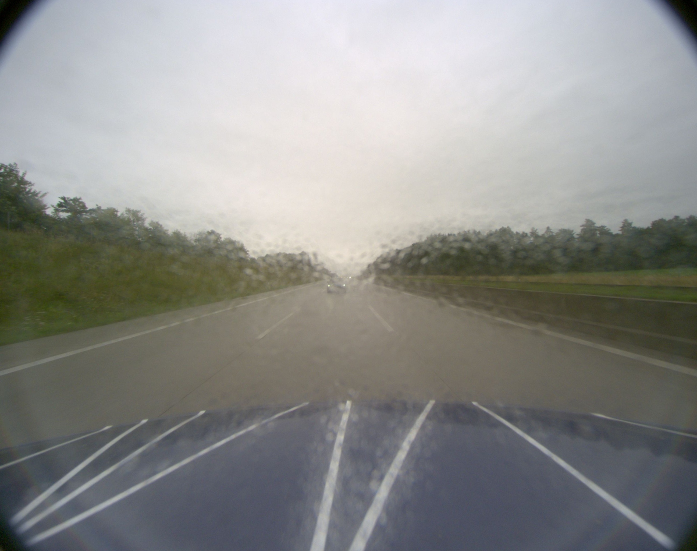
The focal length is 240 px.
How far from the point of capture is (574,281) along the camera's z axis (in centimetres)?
3104

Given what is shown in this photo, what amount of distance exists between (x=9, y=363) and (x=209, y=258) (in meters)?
38.2

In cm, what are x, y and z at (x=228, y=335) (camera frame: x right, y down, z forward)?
(-365, 172, 733)

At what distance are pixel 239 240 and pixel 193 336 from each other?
5568cm

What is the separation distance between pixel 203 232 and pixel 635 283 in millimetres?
58389

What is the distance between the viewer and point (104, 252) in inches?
759

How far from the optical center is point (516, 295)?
26.8 feet

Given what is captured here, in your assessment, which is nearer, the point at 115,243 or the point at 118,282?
the point at 118,282

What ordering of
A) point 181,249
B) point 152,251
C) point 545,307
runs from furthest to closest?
point 181,249 > point 152,251 > point 545,307

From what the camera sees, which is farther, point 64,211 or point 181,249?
point 181,249

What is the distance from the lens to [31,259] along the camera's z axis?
14389 mm

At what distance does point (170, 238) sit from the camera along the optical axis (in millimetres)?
35743

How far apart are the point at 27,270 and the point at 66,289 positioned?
8.34 ft

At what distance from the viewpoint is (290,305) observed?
14601mm

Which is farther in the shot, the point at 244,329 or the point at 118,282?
the point at 118,282

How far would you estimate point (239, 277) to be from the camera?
117 feet

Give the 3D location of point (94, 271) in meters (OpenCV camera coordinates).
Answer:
(-17.13, -0.47, 16.41)

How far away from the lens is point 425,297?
16557mm

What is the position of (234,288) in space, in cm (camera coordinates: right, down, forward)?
(-1346, 122, 2865)

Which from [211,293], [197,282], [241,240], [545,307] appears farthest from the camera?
[241,240]

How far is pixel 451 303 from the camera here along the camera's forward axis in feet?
42.3

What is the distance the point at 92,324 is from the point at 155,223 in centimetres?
3055

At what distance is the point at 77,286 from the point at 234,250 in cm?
4120
